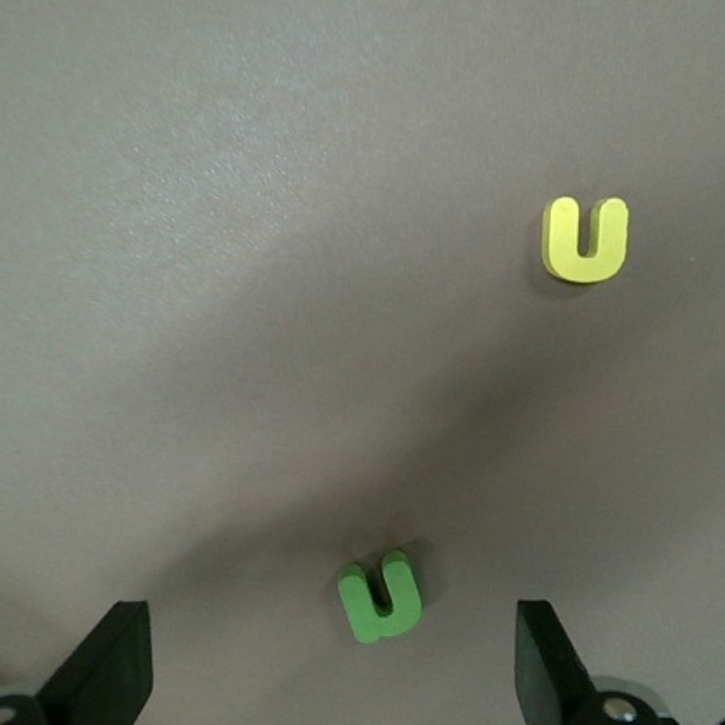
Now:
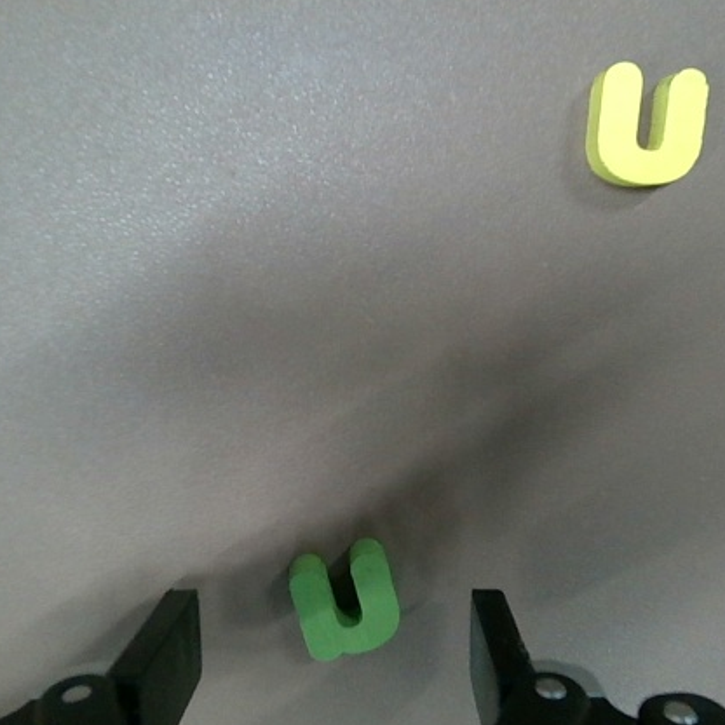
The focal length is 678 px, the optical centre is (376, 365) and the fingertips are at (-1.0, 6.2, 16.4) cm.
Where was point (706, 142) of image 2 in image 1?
[628, 252]
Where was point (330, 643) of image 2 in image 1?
[370, 630]
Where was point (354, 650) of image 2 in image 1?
[388, 635]
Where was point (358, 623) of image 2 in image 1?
[390, 613]
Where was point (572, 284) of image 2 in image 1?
[539, 349]
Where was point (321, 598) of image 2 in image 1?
[362, 596]
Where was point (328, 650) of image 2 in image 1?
[369, 635]
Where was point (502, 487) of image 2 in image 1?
[496, 505]
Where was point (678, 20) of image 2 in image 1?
[603, 161]
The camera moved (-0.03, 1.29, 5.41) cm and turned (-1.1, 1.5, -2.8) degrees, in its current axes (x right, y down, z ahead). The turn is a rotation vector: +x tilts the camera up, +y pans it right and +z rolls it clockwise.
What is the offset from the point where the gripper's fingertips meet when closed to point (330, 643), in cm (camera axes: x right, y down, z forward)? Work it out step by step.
Same point in image 1: (370, 630)
Lens distortion: small
Corrected for the turn = (370, 630) rotated by (1.1, -1.5, 2.8) degrees = (340, 614)
Shift in y = 614 − 643 = -29 px
Pixels from centre = 614 − 365 = 249 px
Depth = (focal length × move down − pixels from centre × move ahead) ÷ shift = (678 × 1.29 − 249 × 5.41) ÷ (-29) = (874.62 − 1347.09) ÷ (-29) = -472.47 ÷ (-29) = 16.3 cm
Right of the camera = (x − centre x) × depth ÷ focal length = (330 − 376) × 16.3 ÷ 678 = -1.1 cm
Down from the camera = (y − centre y) × depth ÷ focal length = (643 − 365) × 16.3 ÷ 678 = 6.7 cm
From the fingertips = (right, down, depth) − fingertips = (-1.1, 6.7, 16.3) − (-1.0, 6.2, 16.4) = (-0.1, 0.5, -0.1) cm
Between the fingers? yes
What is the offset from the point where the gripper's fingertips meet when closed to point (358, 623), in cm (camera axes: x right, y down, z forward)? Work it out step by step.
Same point in image 1: (390, 613)
Lens distortion: small
Corrected for the turn = (390, 613) rotated by (1.1, -1.5, 2.8) degrees = (360, 598)
Shift in y = 598 − 623 = -25 px
Pixels from centre = 598 − 365 = 233 px
Depth = (focal length × move down − pixels from centre × move ahead) ÷ shift = (678 × 1.29 − 233 × 5.41) ÷ (-25) = (874.62 − 1260.53) ÷ (-25) = -385.91 ÷ (-25) = 15.4 cm
Right of the camera = (x − centre x) × depth ÷ focal length = (358 − 376) × 15.4 ÷ 678 = -0.4 cm
Down from the camera = (y − centre y) × depth ÷ focal length = (623 − 365) × 15.4 ÷ 678 = 5.9 cm
From the fingertips = (right, down, depth) − fingertips = (-0.4, 5.9, 15.4) − (-1.0, 6.2, 16.4) = (0.6, -0.3, -1.0) cm
Between the fingers? yes
